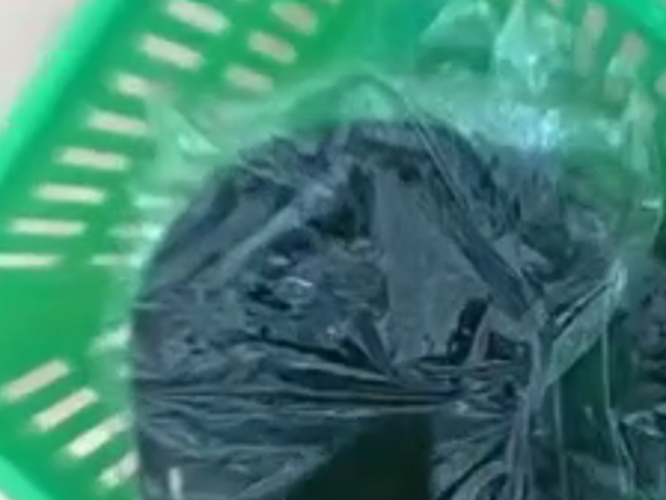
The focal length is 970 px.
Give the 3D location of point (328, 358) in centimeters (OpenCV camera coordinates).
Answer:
(0.0, 1.5, 13.6)

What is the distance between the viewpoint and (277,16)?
0.471 feet

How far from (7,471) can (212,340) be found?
49 millimetres

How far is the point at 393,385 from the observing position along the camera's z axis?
133 mm

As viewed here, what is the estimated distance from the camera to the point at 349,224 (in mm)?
138

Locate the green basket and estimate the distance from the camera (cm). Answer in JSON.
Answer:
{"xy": [40, 224], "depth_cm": 15.9}

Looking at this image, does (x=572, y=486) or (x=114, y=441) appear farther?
(x=114, y=441)

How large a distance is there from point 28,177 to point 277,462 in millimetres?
59

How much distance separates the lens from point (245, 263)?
14.2 cm

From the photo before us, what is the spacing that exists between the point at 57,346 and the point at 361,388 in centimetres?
5.7

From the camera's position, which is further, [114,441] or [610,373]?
[114,441]

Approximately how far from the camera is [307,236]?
0.459 ft

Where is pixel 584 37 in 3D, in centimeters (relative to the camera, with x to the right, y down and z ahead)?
(3.6, -3.0, 13.4)

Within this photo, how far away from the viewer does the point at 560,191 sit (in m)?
0.132

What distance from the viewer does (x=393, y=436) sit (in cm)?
9.4

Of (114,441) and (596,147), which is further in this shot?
(114,441)

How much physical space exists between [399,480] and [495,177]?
0.061 m

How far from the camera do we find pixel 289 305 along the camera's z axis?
139 mm
